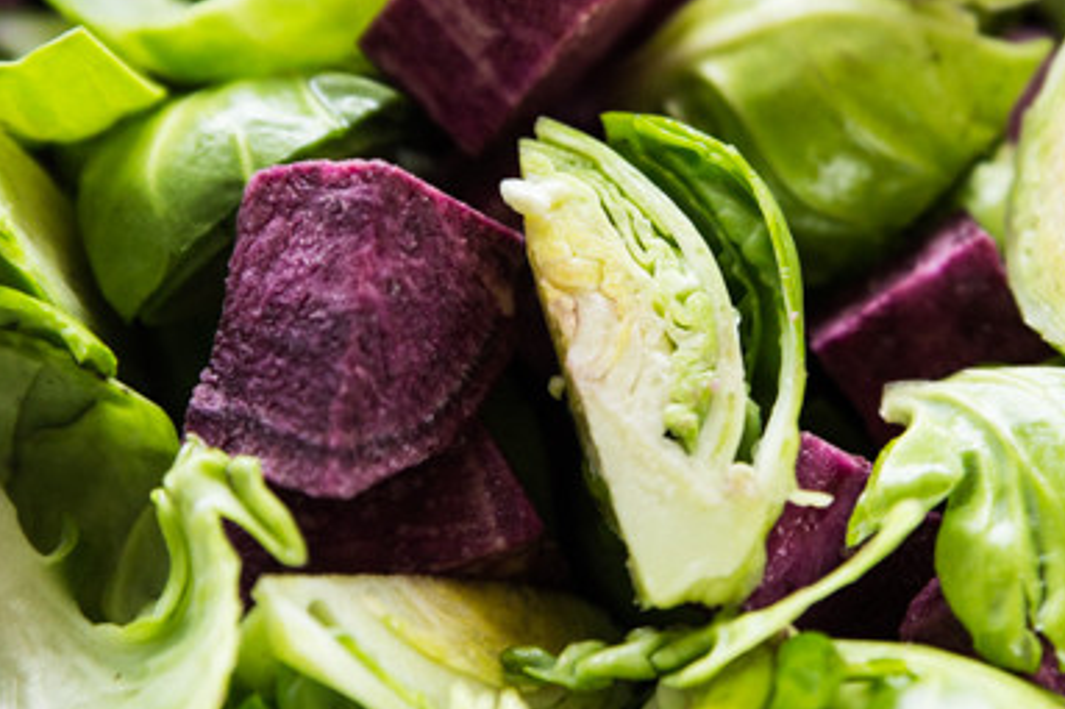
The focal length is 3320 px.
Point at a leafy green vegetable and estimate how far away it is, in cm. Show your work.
Pixel: (671, 346)
Edges: (621, 118), (727, 601)
Size in the image = sqrt((727 - 621)^2 + (601 - 118)^2) = 494 px
Real size: about 4.0 cm
Depth = focal length * real size / size in the image = 3320 * 4.0 / 494 = 26.9 cm
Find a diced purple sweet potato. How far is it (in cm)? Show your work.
Pixel: (354, 323)
Edges: (265, 468), (440, 190)
Size in the image = sqrt((440 - 265)^2 + (468 - 190)^2) = 328 px
Real size: about 2.7 cm
Depth = focal length * real size / size in the image = 3320 * 2.7 / 328 = 27.3 cm
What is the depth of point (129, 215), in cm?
28.6
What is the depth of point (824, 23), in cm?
29.3
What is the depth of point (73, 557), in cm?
27.8
